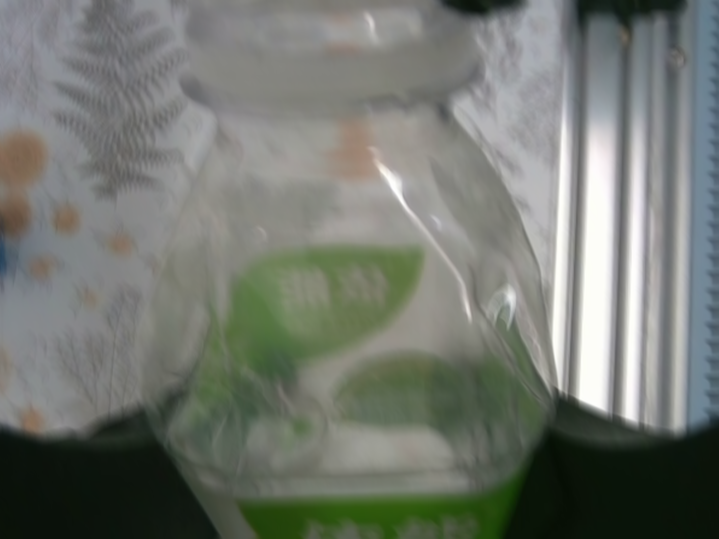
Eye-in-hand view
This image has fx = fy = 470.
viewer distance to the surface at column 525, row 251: 30.9 centimeters
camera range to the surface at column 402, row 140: 32.6 centimeters
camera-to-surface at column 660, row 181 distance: 31.2 centimeters
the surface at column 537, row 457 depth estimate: 6.5 centimeters
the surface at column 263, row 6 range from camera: 32.7 centimeters
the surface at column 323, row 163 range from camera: 32.7 centimeters
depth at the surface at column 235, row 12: 32.8 centimeters
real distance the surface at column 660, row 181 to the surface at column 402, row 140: 17.5 centimeters
